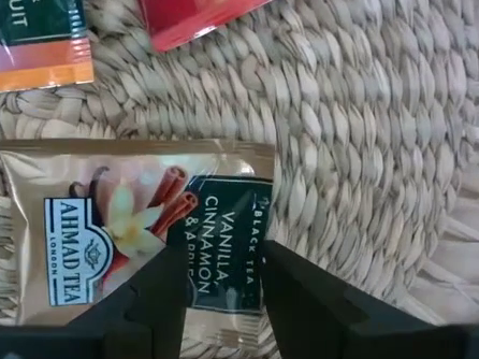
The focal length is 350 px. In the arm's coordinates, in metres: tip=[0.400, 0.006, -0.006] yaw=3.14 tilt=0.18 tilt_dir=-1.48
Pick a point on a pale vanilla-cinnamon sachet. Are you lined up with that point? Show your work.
Pale vanilla-cinnamon sachet: pixel (131, 229)
Going straight down, the gripper lands at: (224, 249)
Offset right in the image ~ -0.026 m
Offset up in the image ~ 0.011 m
Image right, in the arm's axes = (cos(yaw), sin(yaw)) = (cos(3.14), sin(3.14)) = (-1.000, 0.002)
Image up, in the arm's axes = (-sin(yaw), cos(yaw)) = (-0.002, -1.000)
Move = offset right * image right + offset up * image up = -0.026 * (-1.000, 0.002) + 0.011 * (-0.002, -1.000) = (0.026, -0.011) m
New position = tip + move = (0.400, 0.006) + (0.026, -0.011) = (0.426, -0.005) m
Length of the move = sqrt(0.026**2 + (-0.011)**2) = 0.028 m
Lined up (within 0.02 m)? 0.028 >= 0.02, so no
